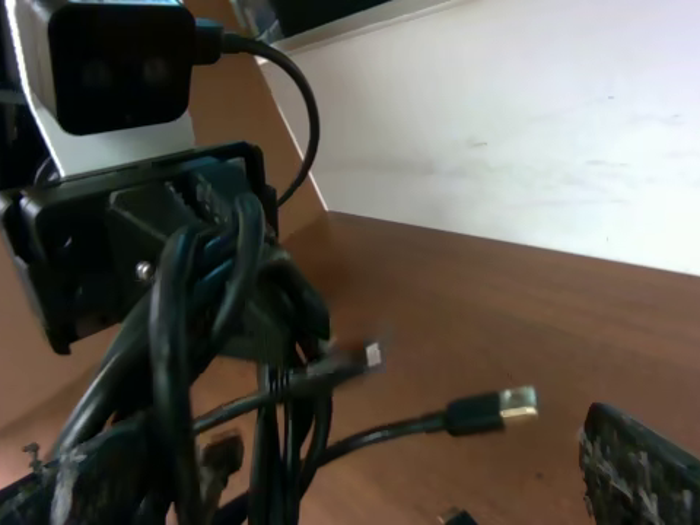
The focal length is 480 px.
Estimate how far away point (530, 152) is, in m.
0.649
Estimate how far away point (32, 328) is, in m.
0.824
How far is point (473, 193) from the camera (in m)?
0.773
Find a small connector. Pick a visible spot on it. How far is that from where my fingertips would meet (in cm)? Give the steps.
Where the fingertips would meet: at (381, 434), depth ≈ 9.5 cm
Small connector: at (481, 413), depth ≈ 16.0 cm
Forward = object depth - fingertip depth = 16.0 - 9.5 = 6.5 cm
Right of the fingertips ≈ 3.4 cm
Down from the fingertips ≈ 1.7 cm
Straight-line distance = √(forward² + right² + down²) = √(6.5² + 3.4² + 1.7²) = 7.5 cm
